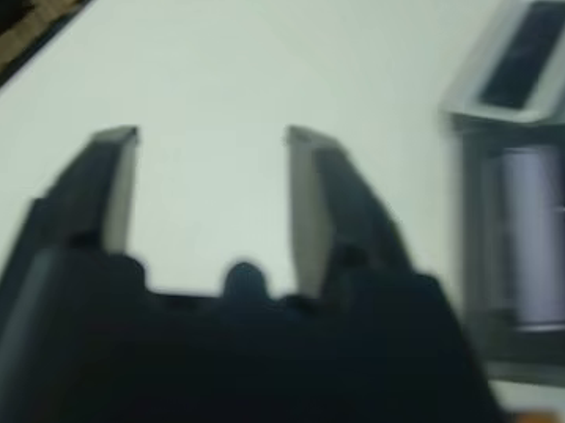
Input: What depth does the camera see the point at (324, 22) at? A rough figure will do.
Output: About 38 centimeters
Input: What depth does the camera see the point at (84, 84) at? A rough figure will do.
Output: About 48 centimeters
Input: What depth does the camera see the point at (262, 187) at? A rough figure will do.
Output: About 30 centimeters
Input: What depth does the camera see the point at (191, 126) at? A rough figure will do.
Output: About 37 centimeters
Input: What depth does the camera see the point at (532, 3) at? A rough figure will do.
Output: About 29 centimeters
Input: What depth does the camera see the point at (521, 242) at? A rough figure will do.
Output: About 21 centimeters
